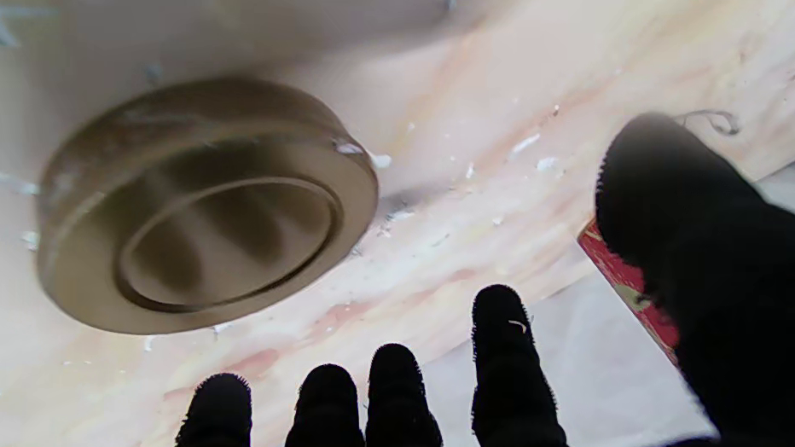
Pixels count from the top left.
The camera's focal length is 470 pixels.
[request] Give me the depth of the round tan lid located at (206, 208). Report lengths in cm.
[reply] 11.3
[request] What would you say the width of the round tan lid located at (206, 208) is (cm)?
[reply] 8.0
